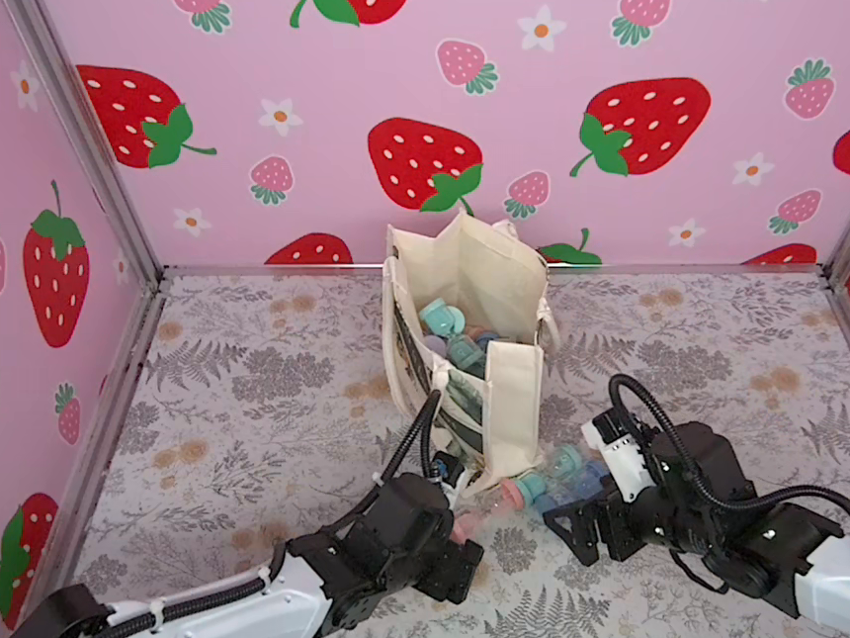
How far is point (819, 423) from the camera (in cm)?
104.1
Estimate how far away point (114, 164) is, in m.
1.095
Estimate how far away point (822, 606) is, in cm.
55.4
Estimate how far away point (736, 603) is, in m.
0.880
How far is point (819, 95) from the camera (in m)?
1.033
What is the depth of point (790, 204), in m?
1.180
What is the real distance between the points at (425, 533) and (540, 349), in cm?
25.3
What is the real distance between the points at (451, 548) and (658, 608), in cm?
29.3
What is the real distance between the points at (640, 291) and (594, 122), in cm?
29.9
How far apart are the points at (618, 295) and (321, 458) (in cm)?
55.2
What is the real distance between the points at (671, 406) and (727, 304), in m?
0.242
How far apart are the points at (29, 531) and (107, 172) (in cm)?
52.1
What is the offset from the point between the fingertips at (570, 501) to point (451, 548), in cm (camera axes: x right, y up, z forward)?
-13.6, -3.7, -6.0
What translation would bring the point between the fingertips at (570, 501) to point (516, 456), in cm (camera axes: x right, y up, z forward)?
-4.9, 2.5, 16.2
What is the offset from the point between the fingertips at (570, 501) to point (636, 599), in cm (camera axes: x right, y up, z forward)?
9.0, -13.5, 6.2
